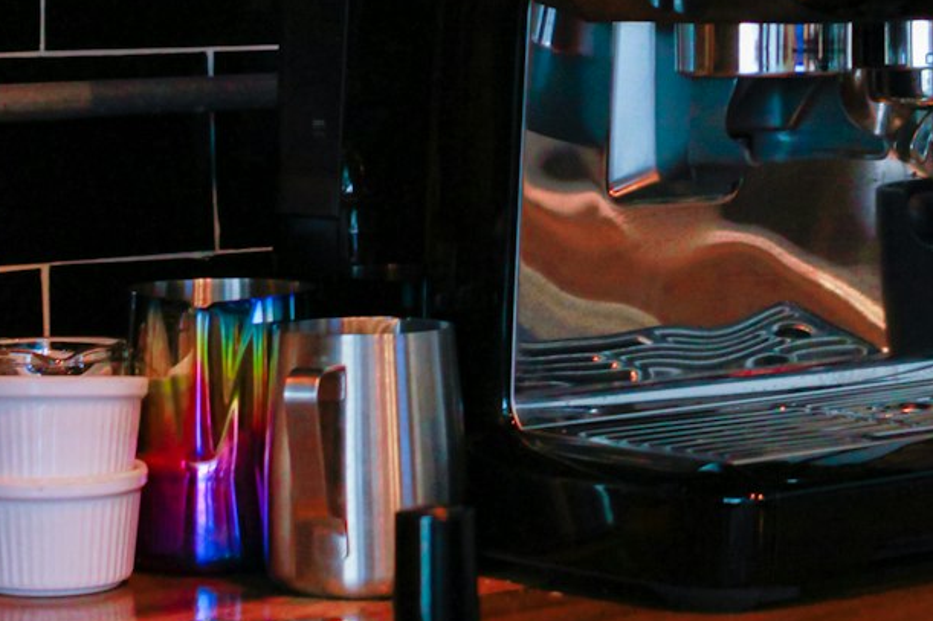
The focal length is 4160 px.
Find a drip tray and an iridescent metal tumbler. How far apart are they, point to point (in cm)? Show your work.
Drip tray: at (836, 418), depth ≈ 173.8 cm
Iridescent metal tumbler: at (206, 418), depth ≈ 170.2 cm
Difference across the image ≈ 25.9 cm
Depth difference = 173.8 − 170.2 = 3.6 cm
Distance = √(difference across the image² + depth difference²) = √(25.9² + 3.6²) = 26.1 cm
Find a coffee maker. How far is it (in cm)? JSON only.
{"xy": [726, 106], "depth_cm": 178.1}
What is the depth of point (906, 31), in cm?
171.3
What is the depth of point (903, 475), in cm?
164.5
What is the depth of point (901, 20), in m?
1.705
